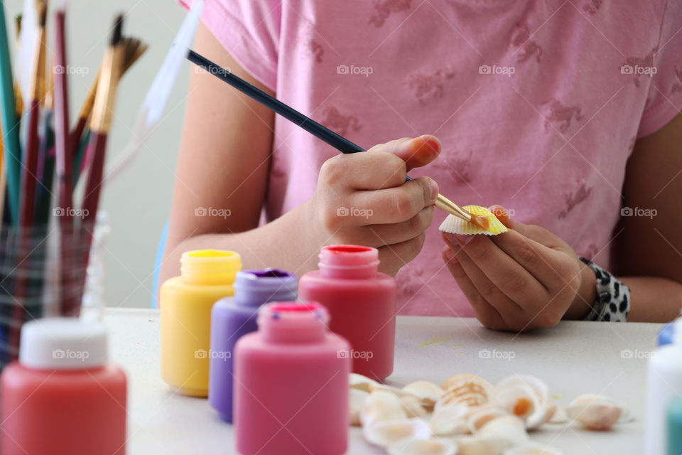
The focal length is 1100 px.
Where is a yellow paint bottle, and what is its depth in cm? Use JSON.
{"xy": [193, 316], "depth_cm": 54.2}
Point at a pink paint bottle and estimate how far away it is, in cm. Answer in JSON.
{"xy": [356, 304], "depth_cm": 55.7}
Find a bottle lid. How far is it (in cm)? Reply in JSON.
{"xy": [62, 344], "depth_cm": 42.5}
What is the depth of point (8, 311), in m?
0.46
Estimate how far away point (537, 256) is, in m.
0.68
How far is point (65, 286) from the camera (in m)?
0.45
